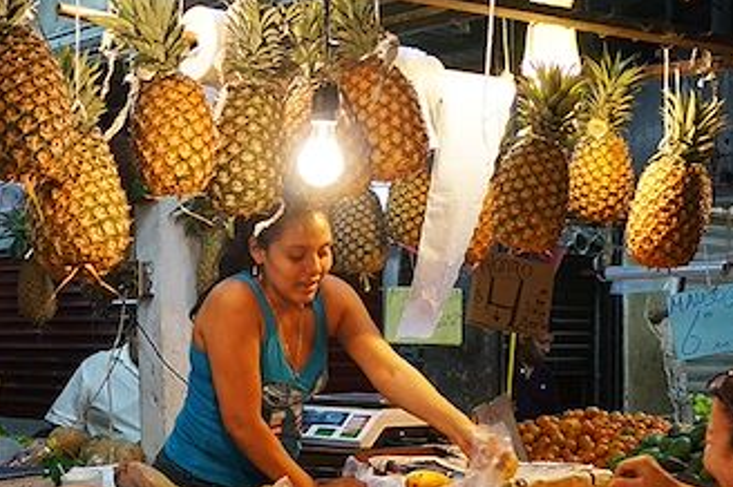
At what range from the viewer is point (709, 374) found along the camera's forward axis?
35.9ft

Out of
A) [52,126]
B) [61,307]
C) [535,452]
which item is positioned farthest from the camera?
[61,307]

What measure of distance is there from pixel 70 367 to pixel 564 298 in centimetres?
370

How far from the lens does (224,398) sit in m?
5.39

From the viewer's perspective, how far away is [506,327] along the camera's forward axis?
6.32 metres

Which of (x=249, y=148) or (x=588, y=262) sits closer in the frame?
(x=249, y=148)

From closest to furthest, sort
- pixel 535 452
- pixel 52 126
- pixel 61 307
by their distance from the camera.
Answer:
1. pixel 52 126
2. pixel 535 452
3. pixel 61 307

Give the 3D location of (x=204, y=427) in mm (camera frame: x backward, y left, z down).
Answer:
(-5568, 620, 706)

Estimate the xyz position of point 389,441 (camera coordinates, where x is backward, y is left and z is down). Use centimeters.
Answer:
(-801, -13, 108)

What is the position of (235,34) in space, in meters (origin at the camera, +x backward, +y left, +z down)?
(-5.02, 0.45, -0.71)

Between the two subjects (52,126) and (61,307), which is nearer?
(52,126)

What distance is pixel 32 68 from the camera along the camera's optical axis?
14.0 feet

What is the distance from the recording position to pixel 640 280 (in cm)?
982

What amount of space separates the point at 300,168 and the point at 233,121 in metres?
0.82

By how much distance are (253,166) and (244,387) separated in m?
0.95

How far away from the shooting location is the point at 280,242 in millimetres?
5567

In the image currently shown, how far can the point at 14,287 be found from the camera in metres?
11.1

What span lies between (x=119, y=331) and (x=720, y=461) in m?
6.89

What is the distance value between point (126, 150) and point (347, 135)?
13.4ft

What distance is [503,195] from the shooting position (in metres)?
5.97

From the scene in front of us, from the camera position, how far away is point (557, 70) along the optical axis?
19.8ft

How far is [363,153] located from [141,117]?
71 centimetres

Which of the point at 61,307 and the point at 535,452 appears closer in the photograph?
the point at 535,452
